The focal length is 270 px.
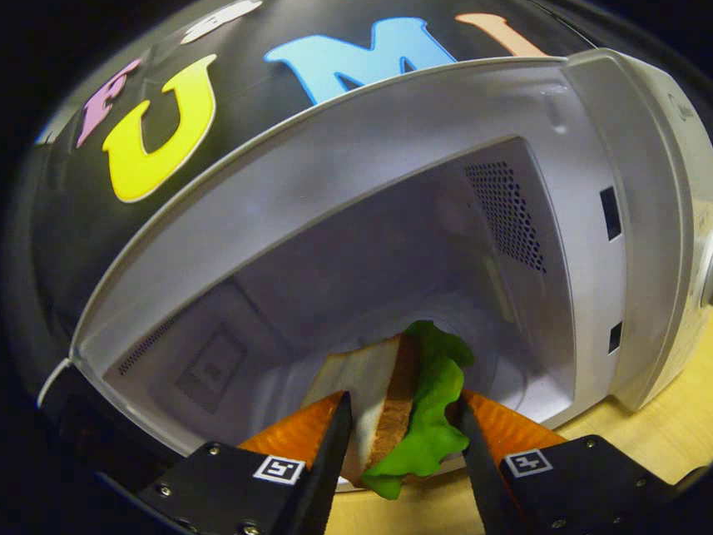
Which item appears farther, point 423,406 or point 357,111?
point 423,406

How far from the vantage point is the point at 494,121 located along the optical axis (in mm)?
61

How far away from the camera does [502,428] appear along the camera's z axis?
0.07 metres

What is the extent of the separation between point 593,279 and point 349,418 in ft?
0.44

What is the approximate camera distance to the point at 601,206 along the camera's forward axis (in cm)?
6.6

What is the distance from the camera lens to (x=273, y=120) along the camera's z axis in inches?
14.29

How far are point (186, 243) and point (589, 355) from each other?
18.8 cm

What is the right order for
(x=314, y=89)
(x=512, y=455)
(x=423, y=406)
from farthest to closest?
(x=314, y=89) > (x=423, y=406) > (x=512, y=455)

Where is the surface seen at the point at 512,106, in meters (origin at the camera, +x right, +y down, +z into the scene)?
(0.046, -0.059, 0.058)

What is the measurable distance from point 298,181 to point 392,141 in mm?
29

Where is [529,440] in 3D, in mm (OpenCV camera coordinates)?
(61, 72, 62)

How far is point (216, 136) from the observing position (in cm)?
36.2

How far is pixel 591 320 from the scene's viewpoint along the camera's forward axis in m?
0.08

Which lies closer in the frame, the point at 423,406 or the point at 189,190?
the point at 189,190

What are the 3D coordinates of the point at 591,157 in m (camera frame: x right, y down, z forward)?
(0.081, -0.048, 0.060)

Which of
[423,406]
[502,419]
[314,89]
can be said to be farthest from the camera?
[314,89]

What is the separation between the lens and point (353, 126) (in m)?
0.06

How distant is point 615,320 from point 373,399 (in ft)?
0.43

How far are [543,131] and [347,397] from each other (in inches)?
6.26

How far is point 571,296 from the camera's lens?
0.08m

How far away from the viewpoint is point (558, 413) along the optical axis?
10.7 cm

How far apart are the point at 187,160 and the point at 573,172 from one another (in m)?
0.48

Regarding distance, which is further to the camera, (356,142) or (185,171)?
(185,171)
